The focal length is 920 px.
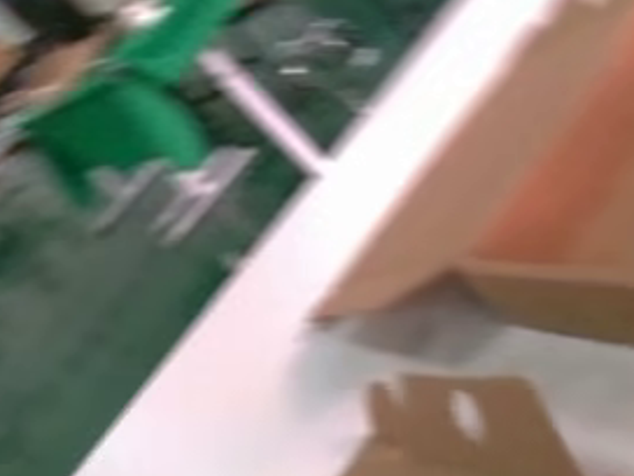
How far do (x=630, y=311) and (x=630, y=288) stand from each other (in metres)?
0.021

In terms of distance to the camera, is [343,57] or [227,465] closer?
[227,465]

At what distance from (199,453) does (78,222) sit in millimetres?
4018

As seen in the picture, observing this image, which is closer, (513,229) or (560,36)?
(513,229)

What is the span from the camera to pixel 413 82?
0.893 metres

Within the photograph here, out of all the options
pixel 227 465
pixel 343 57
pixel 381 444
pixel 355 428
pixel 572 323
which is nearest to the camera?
pixel 572 323

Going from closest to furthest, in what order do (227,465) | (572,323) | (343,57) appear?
(572,323)
(227,465)
(343,57)

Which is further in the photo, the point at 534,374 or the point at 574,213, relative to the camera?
the point at 574,213

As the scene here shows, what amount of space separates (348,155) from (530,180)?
37.9 centimetres

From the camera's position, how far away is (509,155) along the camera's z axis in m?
0.556

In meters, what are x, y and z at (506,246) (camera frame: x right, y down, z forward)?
(0.106, 0.004, 0.505)

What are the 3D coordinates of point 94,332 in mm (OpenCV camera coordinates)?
(-815, 359, 3557)

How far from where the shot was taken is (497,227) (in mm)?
504

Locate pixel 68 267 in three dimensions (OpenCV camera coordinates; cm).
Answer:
(-111.4, 14.5, 441.9)

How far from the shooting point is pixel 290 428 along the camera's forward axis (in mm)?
603

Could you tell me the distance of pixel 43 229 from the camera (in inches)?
182.58

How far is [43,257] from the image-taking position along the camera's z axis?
462.7 cm

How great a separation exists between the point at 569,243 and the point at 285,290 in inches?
11.82

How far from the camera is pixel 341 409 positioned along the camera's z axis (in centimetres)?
57.4

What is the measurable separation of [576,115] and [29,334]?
3.860 meters

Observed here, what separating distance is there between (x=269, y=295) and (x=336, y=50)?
3.046 metres

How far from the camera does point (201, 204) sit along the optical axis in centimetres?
365.4

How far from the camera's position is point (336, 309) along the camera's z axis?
0.596 metres
